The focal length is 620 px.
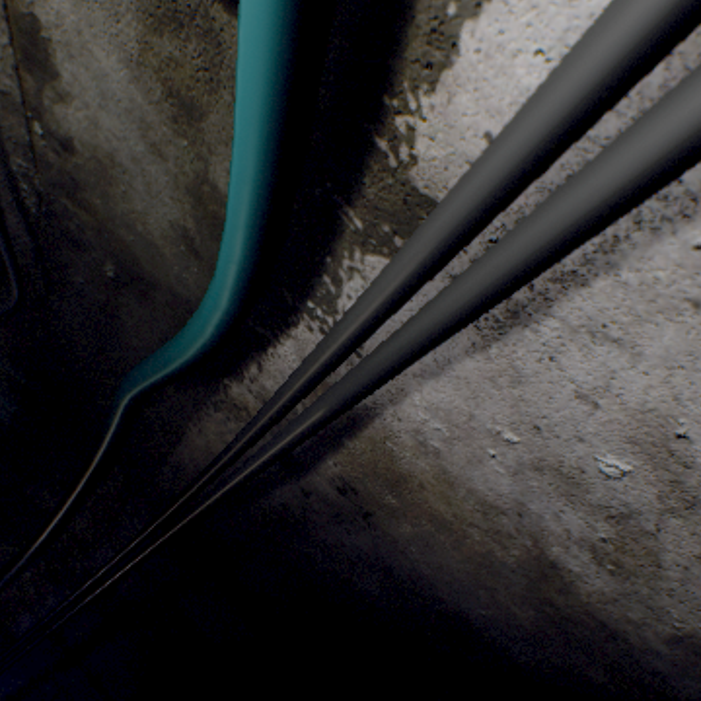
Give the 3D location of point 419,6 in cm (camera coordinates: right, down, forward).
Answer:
(8, -42, 86)

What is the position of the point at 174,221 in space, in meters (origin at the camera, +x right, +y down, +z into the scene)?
(-0.48, -0.34, 1.72)

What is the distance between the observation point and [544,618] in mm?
1574

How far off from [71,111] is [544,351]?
1369mm

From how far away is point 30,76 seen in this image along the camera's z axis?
1.67 m

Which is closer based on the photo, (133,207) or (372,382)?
(372,382)

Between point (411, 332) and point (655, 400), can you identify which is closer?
point (655, 400)

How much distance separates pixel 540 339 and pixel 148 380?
158 cm

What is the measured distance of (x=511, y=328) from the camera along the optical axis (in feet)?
3.56

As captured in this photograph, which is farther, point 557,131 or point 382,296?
point 382,296

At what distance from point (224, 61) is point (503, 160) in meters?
0.66

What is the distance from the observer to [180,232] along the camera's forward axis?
1.73 metres

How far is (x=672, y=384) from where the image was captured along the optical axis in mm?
917

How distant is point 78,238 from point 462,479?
1.61 metres

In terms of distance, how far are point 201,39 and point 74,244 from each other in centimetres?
131

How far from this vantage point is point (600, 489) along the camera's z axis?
1155mm

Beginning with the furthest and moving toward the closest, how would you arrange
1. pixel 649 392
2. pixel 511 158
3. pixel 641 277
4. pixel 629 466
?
pixel 629 466 → pixel 649 392 → pixel 641 277 → pixel 511 158

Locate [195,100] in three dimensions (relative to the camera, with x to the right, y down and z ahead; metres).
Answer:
(-0.32, -0.49, 1.32)

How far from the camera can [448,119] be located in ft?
3.06

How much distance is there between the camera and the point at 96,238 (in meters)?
2.16

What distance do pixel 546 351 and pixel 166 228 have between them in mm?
1153

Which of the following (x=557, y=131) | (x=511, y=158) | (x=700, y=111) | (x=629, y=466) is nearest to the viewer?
(x=700, y=111)

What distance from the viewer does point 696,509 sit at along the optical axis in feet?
3.35
